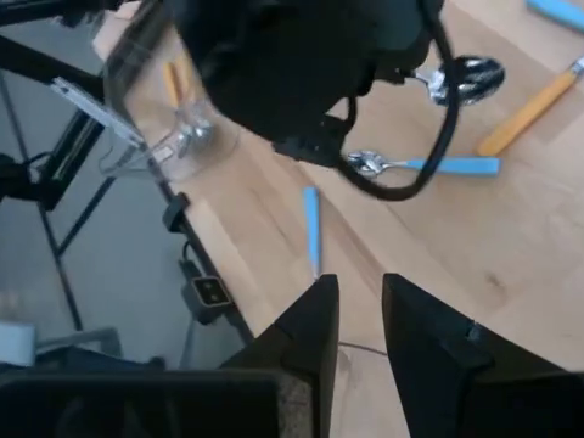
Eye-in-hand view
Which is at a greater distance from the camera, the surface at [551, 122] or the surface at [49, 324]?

The surface at [49, 324].

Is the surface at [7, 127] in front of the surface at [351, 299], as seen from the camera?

No.

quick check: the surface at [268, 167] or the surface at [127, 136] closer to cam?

The surface at [268, 167].

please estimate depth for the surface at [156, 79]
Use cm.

67.0 cm.

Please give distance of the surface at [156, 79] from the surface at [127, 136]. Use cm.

10.7 cm.

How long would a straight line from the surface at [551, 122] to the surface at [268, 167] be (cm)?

31.5 cm.

